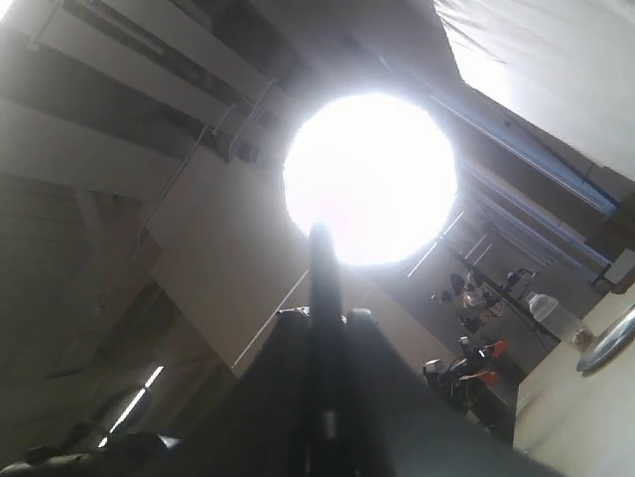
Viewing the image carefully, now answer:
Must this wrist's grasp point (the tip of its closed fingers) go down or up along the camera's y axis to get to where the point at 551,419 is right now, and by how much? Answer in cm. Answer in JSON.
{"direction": "down", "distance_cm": 43.8}

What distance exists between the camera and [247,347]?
135.64 inches

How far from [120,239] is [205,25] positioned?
1958 mm

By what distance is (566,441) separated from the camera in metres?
0.92

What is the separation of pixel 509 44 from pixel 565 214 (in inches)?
91.13

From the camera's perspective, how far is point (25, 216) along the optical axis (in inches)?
132.05

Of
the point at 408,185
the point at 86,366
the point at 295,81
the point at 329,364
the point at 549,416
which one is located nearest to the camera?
the point at 329,364

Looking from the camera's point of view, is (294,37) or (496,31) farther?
(294,37)

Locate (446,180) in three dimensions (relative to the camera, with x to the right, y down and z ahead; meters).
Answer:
(0.670, -0.189, 2.516)

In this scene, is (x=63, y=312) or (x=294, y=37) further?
(x=63, y=312)

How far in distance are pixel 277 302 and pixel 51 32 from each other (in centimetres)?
210.1

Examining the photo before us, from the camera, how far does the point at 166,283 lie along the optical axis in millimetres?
3955

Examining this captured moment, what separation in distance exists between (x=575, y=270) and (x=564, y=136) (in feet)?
6.32

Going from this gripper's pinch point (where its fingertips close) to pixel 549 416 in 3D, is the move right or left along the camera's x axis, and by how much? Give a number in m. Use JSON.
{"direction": "right", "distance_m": 0.563}

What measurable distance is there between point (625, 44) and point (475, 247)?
12.871 feet

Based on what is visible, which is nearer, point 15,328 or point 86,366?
point 15,328

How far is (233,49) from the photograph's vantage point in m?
3.40

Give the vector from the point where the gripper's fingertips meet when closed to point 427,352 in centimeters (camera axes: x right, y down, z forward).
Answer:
(65.1, 76.2, 277.4)

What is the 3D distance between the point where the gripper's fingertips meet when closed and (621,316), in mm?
1520

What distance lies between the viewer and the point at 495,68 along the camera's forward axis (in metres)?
1.65

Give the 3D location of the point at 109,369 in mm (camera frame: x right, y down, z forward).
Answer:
(-2146, 1574, 5108)

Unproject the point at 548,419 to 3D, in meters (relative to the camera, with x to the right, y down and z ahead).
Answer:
(0.554, 0.484, 1.180)

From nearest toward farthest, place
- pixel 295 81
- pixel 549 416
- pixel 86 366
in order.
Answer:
pixel 549 416 < pixel 295 81 < pixel 86 366

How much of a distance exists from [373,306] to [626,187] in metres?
1.58

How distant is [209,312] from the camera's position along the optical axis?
367.2cm

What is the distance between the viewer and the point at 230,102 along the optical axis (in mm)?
3724

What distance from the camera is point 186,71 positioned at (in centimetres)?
328.6
